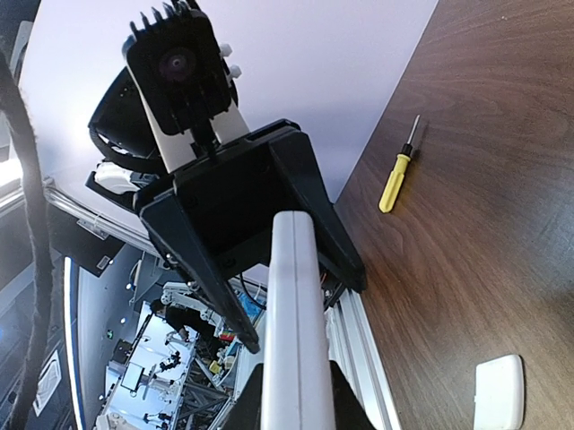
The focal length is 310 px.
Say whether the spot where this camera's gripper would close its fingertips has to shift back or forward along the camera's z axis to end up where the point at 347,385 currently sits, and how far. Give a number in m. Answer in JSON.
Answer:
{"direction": "back", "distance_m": 0.018}

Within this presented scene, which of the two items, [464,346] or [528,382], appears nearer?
[528,382]

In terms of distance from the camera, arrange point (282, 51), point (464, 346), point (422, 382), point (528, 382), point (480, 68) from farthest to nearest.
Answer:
point (282, 51)
point (480, 68)
point (422, 382)
point (464, 346)
point (528, 382)

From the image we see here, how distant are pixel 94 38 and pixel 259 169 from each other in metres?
0.720

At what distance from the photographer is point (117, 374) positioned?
2.839 m

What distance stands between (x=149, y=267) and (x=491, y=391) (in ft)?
3.033

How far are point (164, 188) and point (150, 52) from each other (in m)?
0.079

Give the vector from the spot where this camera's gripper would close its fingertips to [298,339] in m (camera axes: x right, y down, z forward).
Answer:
(0.000, -0.023, -0.021)

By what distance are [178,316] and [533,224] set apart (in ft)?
12.046

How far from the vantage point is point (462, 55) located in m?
0.340

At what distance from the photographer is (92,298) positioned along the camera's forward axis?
3852 mm

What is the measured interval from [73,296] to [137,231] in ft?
13.037

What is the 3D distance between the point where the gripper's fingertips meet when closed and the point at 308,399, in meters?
0.038

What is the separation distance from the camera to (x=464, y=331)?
0.198 meters

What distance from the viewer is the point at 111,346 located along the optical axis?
401.9cm

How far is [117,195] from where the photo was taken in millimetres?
433

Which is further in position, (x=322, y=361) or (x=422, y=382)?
(x=422, y=382)

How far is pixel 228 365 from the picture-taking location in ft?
5.548

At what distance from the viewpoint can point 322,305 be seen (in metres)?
0.083

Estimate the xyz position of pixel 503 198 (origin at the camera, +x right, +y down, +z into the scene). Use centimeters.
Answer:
(17.7, -1.2, 21.1)

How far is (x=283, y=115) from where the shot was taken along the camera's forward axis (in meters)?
0.632

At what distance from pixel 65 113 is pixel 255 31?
1.714 feet

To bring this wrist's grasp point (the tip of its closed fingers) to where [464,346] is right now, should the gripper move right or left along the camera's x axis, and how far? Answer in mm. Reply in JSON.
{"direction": "right", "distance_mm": 130}

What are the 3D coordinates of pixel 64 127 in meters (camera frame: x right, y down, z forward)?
(-0.593, -0.223, 0.621)

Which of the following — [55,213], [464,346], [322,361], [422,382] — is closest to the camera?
[322,361]

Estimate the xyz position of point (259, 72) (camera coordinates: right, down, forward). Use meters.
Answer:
(-0.067, -0.298, 0.596)
